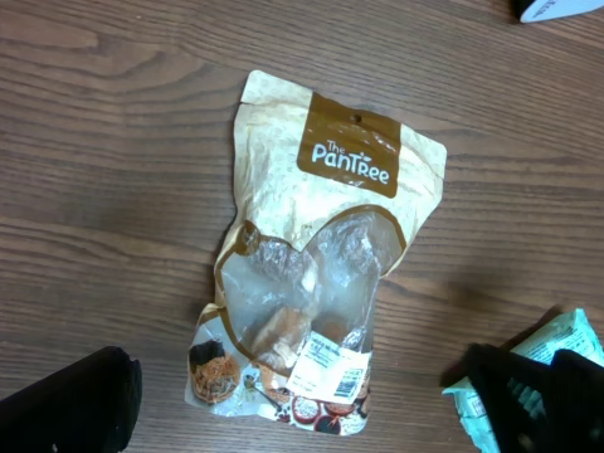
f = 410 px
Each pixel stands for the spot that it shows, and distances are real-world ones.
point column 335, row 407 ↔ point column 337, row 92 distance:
22.1 cm.
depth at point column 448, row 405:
31.9 cm.
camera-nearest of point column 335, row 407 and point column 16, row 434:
Point column 16, row 434.
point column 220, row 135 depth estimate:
28.2 cm.
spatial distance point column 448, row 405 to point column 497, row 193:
17.5 cm.
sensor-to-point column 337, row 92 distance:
29.3 cm.
